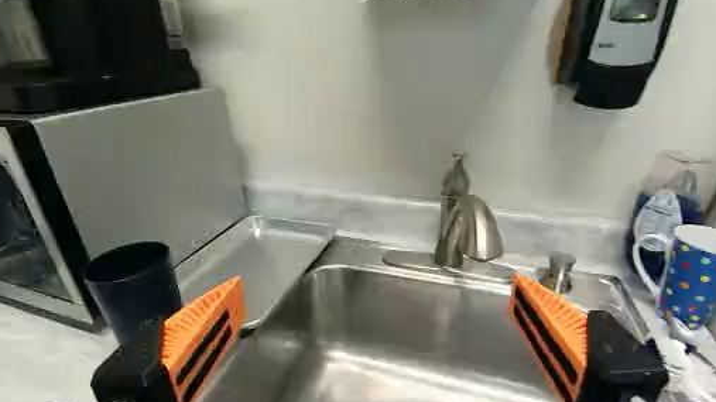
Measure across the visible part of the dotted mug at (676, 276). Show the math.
Actual size: about 14.5 cm
Opposite edges: (658, 309), (705, 225)
Size in pixels = sqrt((705 - 658)^2 + (309 - 225)^2) = 96 px
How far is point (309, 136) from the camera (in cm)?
74.7
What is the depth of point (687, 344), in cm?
48.9
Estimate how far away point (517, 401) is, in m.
0.614
